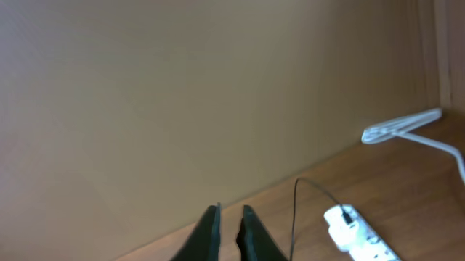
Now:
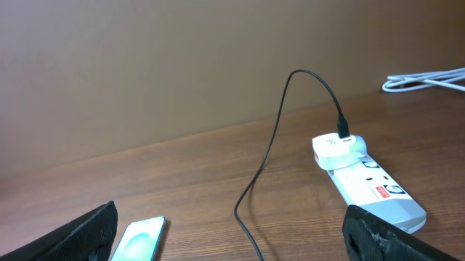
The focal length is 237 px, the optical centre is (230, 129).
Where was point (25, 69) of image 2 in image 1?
[65, 200]
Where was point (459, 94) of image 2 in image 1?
[418, 143]
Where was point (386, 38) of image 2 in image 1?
[355, 106]
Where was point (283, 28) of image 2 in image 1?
[275, 119]
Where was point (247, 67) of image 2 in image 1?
[252, 152]
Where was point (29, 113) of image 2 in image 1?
[73, 231]
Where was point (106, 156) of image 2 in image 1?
[148, 246]
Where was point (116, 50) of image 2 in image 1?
[142, 167]
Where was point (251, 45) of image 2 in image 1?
[252, 137]
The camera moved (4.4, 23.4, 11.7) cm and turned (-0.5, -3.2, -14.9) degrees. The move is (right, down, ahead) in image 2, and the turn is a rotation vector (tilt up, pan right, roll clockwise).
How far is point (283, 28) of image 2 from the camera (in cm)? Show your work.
Same point in image 1: (275, 119)
Lens distortion: small
Corrected for the turn = (275, 119) rotated by (0.5, 3.2, 14.9) degrees = (290, 131)
Disparity in y = 131 - 28 = 103 px
Pixels from centre = 131 - 129 = 2 px
Depth = (focal length * move down - pixels from centre * move ahead) / disparity = (237 * 23.4 - 2 * 11.7) / 103 = (5545.8 - 23.4) / 103 = 5522.4 / 103 = 53.6 cm
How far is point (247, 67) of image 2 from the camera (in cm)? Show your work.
Same point in image 1: (252, 152)
Lens distortion: small
Corrected for the turn = (252, 152) rotated by (0.5, 3.2, 14.9) degrees = (259, 157)
Disparity in y = 157 - 67 = 90 px
Pixels from centre = 157 - 129 = 28 px
Depth = (focal length * move down - pixels from centre * move ahead) / disparity = (237 * 23.4 - 28 * 11.7) / 90 = (5545.8 - 327.6) / 90 = 5218.2 / 90 = 58.0 cm
